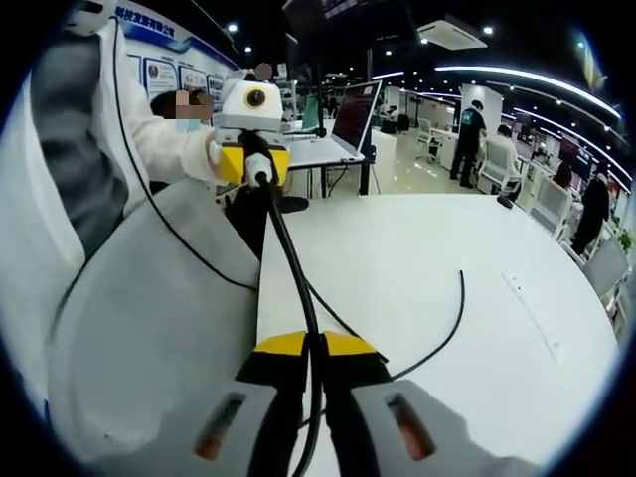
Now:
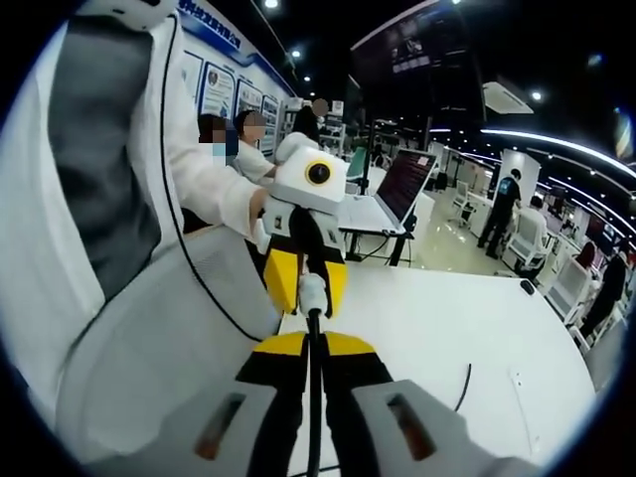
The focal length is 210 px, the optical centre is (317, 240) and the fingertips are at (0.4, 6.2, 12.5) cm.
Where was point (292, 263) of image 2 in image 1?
[237, 155]
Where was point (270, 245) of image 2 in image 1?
[222, 148]
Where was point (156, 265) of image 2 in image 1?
[129, 220]
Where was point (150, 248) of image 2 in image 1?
[122, 206]
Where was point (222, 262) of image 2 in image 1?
[190, 210]
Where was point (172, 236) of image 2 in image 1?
[140, 192]
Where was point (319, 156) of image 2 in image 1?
[254, 85]
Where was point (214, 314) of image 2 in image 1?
[190, 261]
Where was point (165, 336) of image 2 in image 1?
[147, 287]
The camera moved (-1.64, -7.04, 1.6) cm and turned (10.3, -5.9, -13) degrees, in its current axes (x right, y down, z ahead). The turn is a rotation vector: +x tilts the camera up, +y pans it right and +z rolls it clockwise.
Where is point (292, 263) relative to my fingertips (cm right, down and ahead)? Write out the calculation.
Match in image 1: (237, 155)
Lens distortion: too large to triangulate
Estimated depth ≈ 15.2 cm
Right of the camera = (x − centre x) × depth ÷ focal length = (292 − 317) × 15.2 ÷ 210 = -1.8 cm
Down from the camera = (y − centre y) × depth ÷ focal length = (263 − 240) × 15.2 ÷ 210 = 1.7 cm
Offset = (right, down, depth) − fingertips = (-1.8, 1.7, 15.2) − (0.4, 6.2, 12.5) = (-2.2, -4.5, 2.7) cm
Would the fingertips close on that exact spot? no
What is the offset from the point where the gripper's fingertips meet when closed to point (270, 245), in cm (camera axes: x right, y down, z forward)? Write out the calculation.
Match in image 1: (222, 148)
Lens distortion: too large to triangulate
Estimated depth ≈ 16.0 cm
Right of the camera = (x − centre x) × depth ÷ focal length = (270 − 317) × 16.0 ÷ 210 = -3.6 cm
Down from the camera = (y − centre y) × depth ÷ focal length = (245 − 240) × 16.0 ÷ 210 = 0.4 cm
Offset = (right, down, depth) − fingertips = (-3.6, 0.4, 16.0) − (0.4, 6.2, 12.5) = (-4.0, -5.8, 3.5) cm
Would the fingertips close on that exact spot? no
